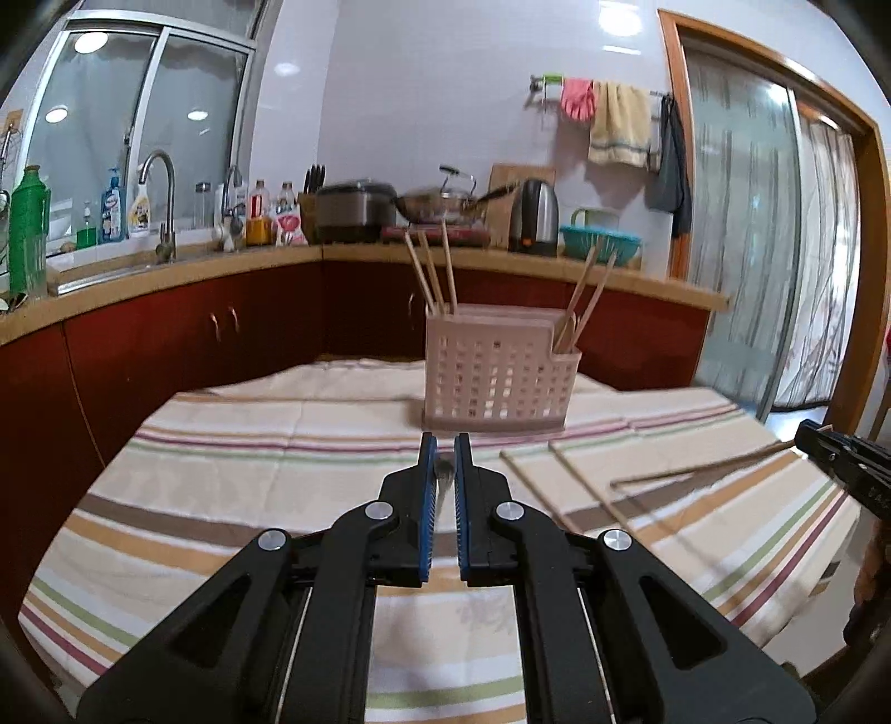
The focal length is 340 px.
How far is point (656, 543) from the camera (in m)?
0.237
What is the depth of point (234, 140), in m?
1.112
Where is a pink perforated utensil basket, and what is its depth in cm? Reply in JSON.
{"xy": [496, 375], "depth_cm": 37.9}
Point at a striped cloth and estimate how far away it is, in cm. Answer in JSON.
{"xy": [292, 448], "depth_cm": 35.2}
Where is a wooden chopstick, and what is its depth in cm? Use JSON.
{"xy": [518, 471], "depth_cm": 34.7}
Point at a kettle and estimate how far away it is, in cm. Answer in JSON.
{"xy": [533, 212], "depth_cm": 86.0}
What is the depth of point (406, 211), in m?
1.049
